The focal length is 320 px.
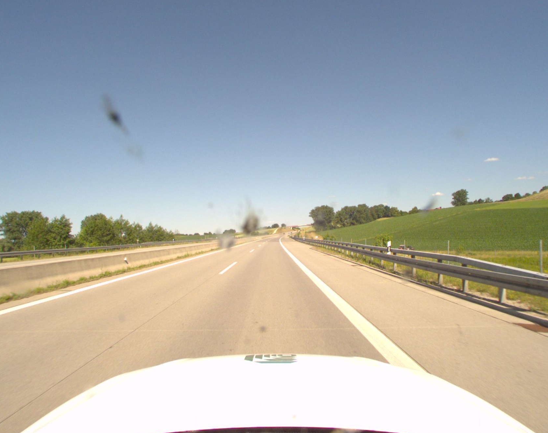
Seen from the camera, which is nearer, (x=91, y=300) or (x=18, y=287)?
(x=91, y=300)

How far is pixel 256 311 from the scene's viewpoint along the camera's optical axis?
6262 mm

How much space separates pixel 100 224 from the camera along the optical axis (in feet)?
154

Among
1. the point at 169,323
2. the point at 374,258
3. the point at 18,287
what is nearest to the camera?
the point at 169,323

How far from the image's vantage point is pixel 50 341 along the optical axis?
4495mm

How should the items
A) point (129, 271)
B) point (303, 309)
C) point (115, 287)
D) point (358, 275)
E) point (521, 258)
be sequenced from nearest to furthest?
point (303, 309)
point (115, 287)
point (358, 275)
point (129, 271)
point (521, 258)

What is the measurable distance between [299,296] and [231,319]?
2.53m

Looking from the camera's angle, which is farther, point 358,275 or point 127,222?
point 127,222

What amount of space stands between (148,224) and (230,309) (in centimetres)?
6927

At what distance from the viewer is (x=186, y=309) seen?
21.5ft

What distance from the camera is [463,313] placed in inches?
240

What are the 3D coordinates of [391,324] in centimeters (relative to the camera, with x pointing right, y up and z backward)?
(195, -178, -526)

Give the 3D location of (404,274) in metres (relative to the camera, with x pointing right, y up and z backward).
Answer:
(4.78, -2.13, -11.68)

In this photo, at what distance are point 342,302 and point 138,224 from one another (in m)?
61.0

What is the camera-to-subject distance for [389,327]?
5109 millimetres

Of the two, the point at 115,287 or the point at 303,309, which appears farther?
the point at 115,287

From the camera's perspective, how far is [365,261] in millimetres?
16411

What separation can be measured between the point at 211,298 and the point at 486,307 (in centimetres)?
603

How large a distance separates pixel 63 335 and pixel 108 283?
632 cm

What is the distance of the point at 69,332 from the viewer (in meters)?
4.97

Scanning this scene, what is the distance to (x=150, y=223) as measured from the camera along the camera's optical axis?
70516 mm

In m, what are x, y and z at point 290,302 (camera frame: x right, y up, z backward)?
(0.36, -1.93, -7.12)

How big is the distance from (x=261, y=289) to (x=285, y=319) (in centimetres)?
319
